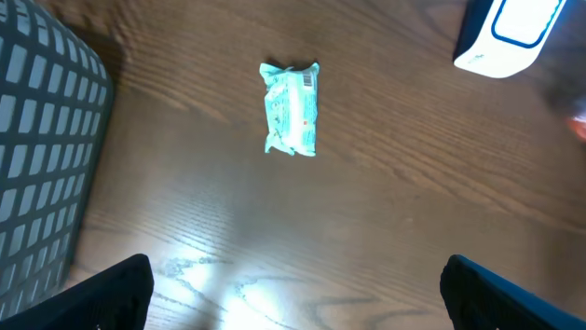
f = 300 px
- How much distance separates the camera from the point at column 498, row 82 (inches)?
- Depth: 17.8 inches.
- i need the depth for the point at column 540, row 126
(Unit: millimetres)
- Estimated at 463 millimetres.
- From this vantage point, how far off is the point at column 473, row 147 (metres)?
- Looks like 0.455 metres.
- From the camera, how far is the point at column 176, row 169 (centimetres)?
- Roughly 41.4 centimetres.
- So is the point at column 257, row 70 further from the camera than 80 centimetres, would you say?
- nope
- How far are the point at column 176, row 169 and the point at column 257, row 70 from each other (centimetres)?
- Close to 17.6 centimetres.
